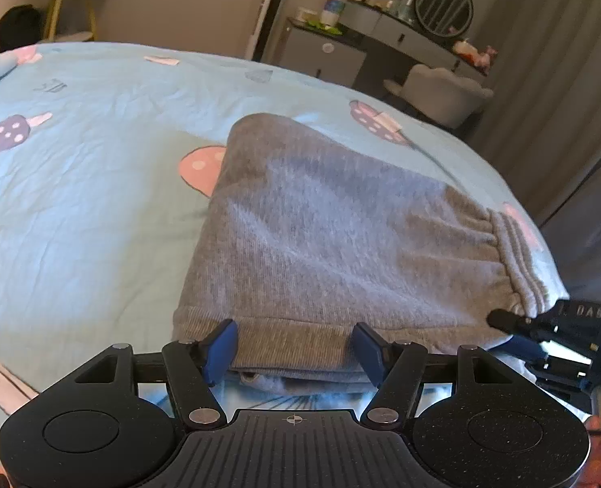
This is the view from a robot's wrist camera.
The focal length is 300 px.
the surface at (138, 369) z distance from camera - 3.2 inches
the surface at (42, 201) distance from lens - 7.9 inches
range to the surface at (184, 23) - 51.2 inches
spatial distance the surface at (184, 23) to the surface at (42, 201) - 66.8 inches
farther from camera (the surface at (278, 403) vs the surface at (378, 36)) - the surface at (378, 36)
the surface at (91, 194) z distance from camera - 8.9 inches
